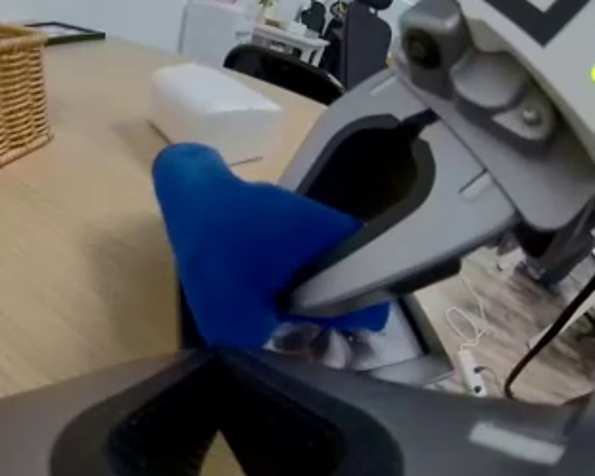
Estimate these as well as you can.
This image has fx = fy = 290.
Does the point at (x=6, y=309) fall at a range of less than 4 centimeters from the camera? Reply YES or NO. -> NO
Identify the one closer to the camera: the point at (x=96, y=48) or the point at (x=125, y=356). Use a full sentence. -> Of the point at (x=96, y=48) and the point at (x=125, y=356), nearest the camera position is the point at (x=125, y=356).
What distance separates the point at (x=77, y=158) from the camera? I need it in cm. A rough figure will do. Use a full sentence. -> The point at (x=77, y=158) has a depth from the camera of 17 centimeters.
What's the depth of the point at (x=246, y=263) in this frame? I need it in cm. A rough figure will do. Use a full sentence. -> In this image, the depth of the point at (x=246, y=263) is roughly 11 centimeters.
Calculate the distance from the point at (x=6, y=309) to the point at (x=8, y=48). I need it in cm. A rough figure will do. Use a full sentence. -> As the crow flies, the point at (x=6, y=309) to the point at (x=8, y=48) is 16 centimeters.
